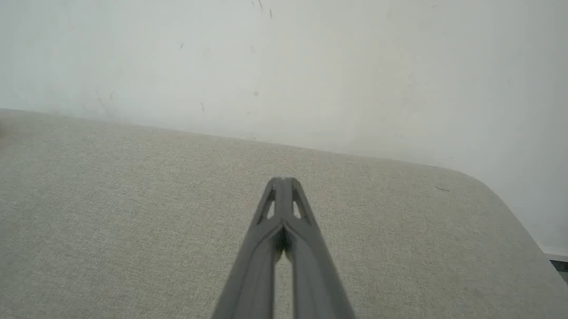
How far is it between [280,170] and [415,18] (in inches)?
13.59

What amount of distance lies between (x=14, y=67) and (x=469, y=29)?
99.9 cm

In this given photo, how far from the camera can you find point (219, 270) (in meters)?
0.248

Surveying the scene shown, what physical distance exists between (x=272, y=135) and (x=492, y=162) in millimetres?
483

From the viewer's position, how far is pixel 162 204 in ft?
1.035

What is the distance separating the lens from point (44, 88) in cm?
64.9

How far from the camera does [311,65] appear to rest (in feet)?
1.676

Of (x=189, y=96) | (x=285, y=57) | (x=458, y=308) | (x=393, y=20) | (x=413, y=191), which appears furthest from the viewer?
(x=189, y=96)

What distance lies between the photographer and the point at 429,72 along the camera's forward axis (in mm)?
481

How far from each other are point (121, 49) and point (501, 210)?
762mm

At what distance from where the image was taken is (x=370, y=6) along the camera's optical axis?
1.461 feet

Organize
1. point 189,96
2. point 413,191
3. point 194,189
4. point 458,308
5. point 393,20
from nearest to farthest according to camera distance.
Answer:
1. point 458,308
2. point 194,189
3. point 413,191
4. point 393,20
5. point 189,96

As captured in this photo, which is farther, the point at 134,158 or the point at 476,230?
the point at 134,158

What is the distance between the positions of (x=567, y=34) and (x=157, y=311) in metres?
0.705

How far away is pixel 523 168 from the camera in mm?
539

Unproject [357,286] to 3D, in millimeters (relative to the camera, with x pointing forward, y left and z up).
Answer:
(250, -73, -126)

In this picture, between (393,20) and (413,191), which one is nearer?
(413,191)

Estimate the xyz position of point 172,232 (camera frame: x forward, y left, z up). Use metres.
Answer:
(0.279, 0.122, -0.080)

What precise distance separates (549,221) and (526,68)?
402 mm

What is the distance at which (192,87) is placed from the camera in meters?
0.578

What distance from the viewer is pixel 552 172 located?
532 millimetres

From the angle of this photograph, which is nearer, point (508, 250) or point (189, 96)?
point (508, 250)

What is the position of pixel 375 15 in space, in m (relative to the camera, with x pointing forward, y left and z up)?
(0.451, -0.157, 0.247)
